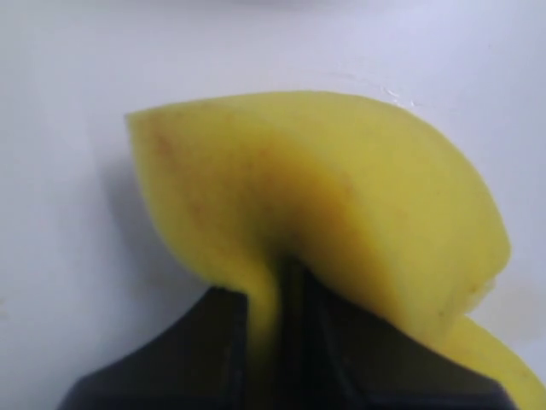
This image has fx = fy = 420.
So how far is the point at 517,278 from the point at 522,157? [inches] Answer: roughly 1.5 in
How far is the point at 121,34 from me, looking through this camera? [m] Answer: Around 0.111 m.
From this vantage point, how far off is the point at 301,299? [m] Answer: Estimated at 0.106 m.
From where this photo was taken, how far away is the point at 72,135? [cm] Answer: Depth: 11.2 cm.
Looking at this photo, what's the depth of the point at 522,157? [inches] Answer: Approximately 5.1 in.
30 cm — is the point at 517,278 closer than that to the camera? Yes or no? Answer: Yes
